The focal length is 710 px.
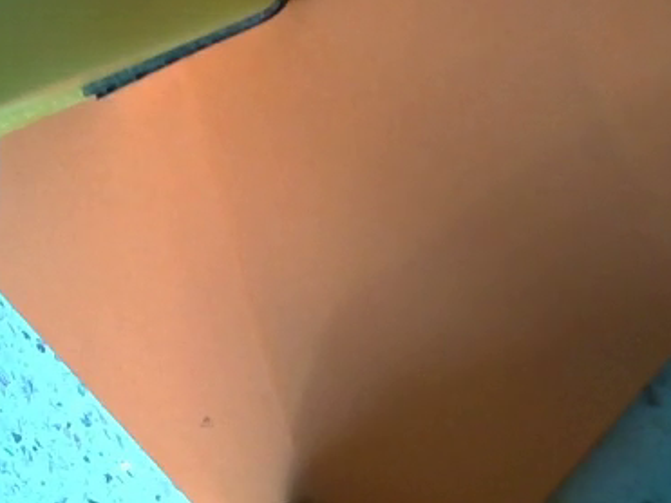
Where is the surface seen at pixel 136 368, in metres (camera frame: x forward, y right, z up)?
(0.105, -0.030, -0.018)

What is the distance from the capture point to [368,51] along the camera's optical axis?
6.8 centimetres

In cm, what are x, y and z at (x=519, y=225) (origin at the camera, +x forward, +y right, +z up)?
(6.3, 1.6, 0.2)

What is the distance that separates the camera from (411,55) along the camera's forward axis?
0.065m

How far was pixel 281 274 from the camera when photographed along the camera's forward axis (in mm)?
82

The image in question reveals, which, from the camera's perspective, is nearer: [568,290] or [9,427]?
[568,290]

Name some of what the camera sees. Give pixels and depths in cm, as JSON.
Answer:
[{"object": "sheet", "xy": [509, 167], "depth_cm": 6.2}]

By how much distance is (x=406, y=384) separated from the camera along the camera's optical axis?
75mm

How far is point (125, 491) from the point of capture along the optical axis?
11.7 cm

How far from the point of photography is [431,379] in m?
0.073

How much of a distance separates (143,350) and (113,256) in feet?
0.048

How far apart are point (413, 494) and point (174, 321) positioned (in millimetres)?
40

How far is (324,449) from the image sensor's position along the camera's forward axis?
0.085m

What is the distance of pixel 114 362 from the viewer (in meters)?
0.109

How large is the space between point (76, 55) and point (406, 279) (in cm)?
3.7

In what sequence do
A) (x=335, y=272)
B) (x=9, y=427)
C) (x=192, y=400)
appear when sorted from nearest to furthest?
1. (x=335, y=272)
2. (x=192, y=400)
3. (x=9, y=427)

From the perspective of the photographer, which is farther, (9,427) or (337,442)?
(9,427)

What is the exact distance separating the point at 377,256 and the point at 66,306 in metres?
0.064
